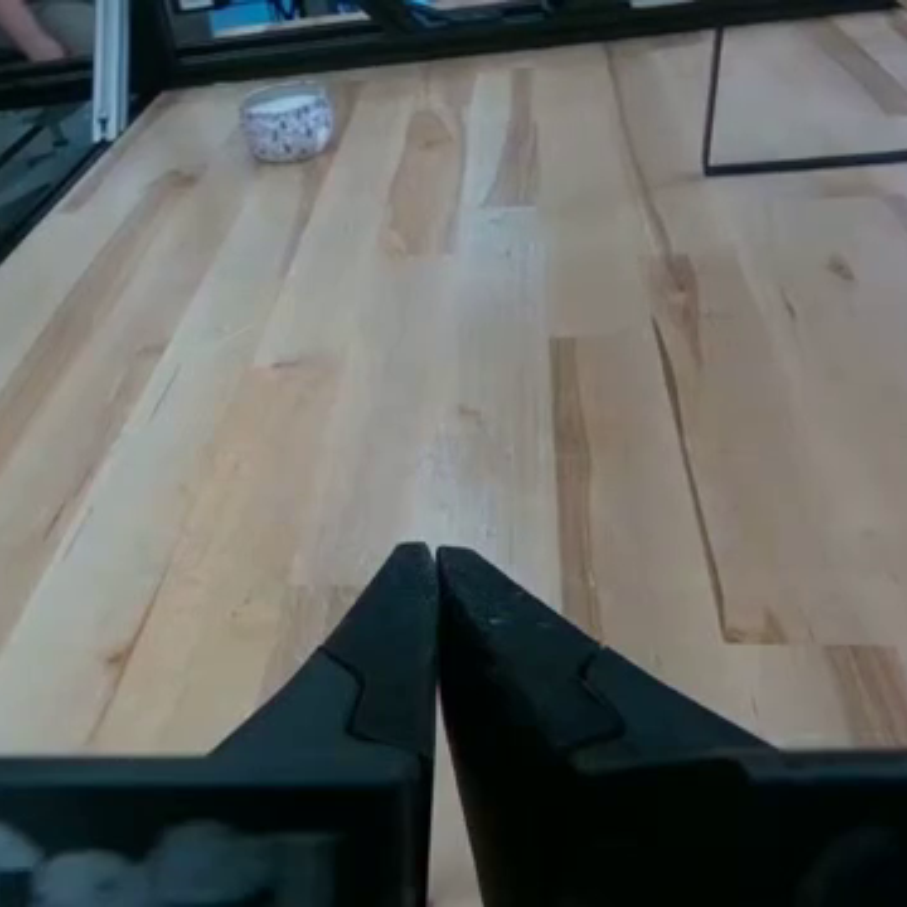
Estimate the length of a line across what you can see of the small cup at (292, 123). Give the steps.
True size ≈ 6.0 cm
Opposite edges: (243, 123), (333, 123)
Size in the image = 333 - 243 = 90 px
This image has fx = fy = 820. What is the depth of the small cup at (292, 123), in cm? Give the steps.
Depth = focal length · true size / size in the image = 820 · 6.0 / 90 = 54.7 cm
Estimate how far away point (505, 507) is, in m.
0.282
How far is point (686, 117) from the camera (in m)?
0.507
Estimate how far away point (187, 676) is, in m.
0.248
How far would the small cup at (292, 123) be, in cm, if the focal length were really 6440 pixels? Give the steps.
Depth = focal length · true size / size in the image = 6440 · 6.0 / 90 = 429.3 cm
